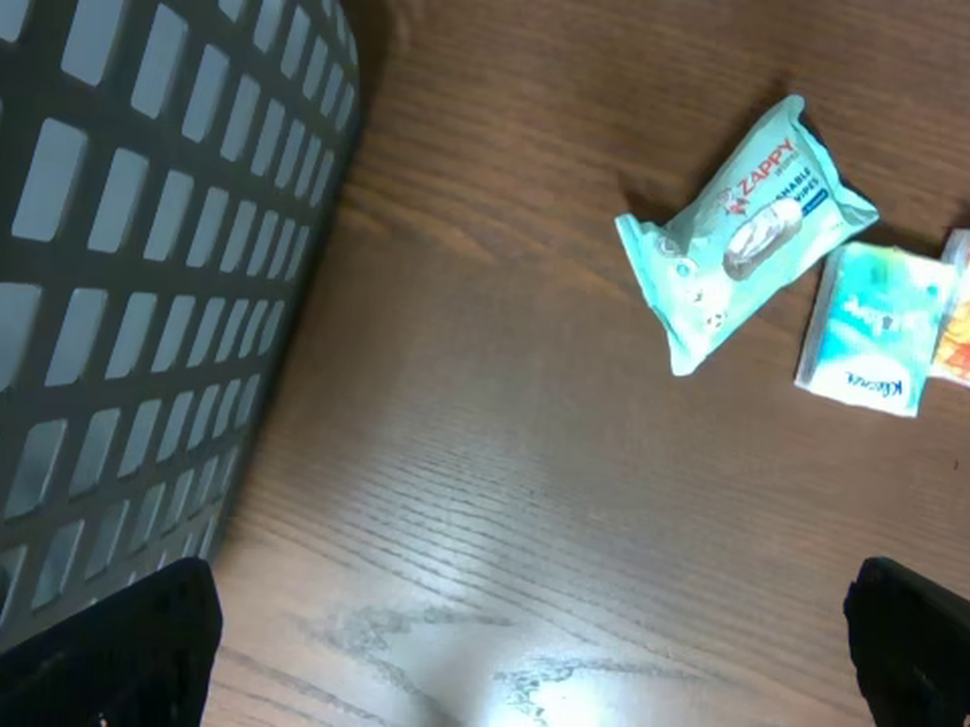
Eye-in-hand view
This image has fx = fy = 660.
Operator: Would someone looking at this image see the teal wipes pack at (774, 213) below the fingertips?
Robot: No.
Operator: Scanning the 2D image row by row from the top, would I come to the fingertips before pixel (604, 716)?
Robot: Yes.
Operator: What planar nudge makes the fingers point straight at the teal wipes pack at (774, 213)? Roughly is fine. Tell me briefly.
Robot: I'd say 4 inches right and 0 inches up.
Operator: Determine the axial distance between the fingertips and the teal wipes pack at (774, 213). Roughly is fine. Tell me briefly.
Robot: 9 inches.
